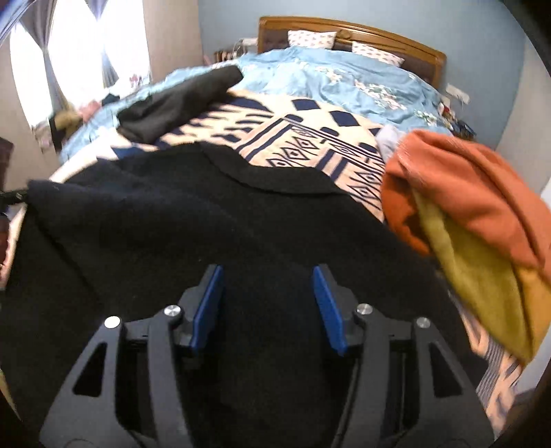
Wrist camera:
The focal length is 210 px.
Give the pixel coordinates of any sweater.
(206, 224)
